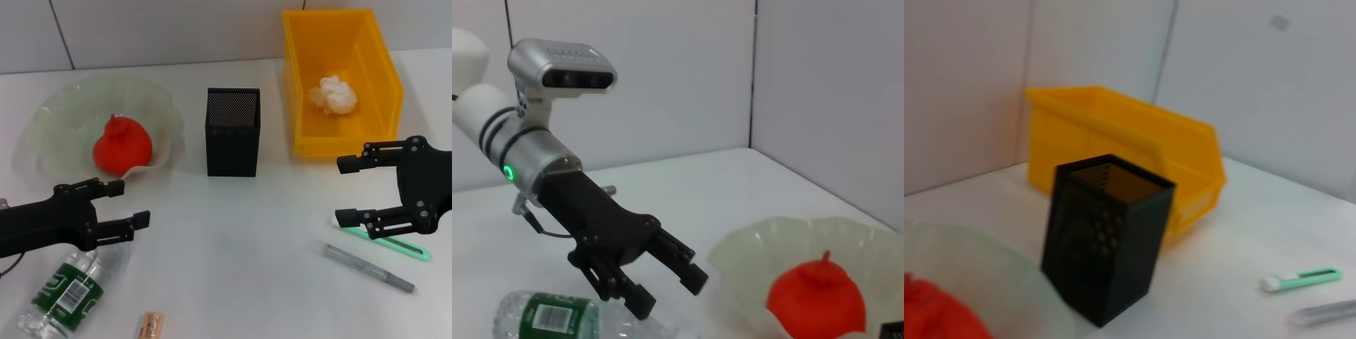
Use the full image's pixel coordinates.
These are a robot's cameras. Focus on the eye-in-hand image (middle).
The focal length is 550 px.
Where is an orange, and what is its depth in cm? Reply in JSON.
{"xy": [817, 299], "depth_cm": 47.5}
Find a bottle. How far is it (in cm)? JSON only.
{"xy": [585, 335], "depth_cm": 46.1}
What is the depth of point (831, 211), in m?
0.746
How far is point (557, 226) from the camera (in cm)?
75.2
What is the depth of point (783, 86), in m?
0.872
